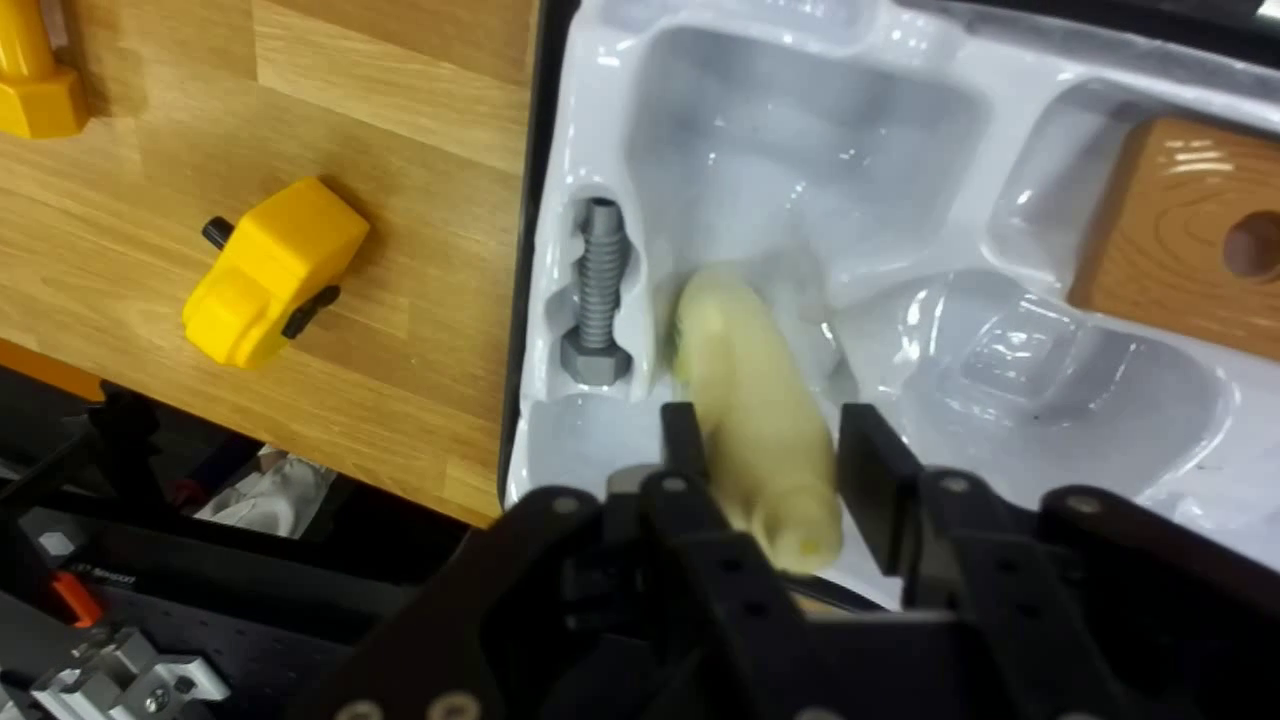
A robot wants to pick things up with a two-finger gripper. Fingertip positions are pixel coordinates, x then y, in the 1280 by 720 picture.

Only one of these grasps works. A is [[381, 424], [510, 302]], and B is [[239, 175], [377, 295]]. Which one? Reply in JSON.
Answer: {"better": "B", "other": "misses"}

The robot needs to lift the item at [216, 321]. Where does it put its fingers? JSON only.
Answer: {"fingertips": [[230, 218], [357, 320]]}

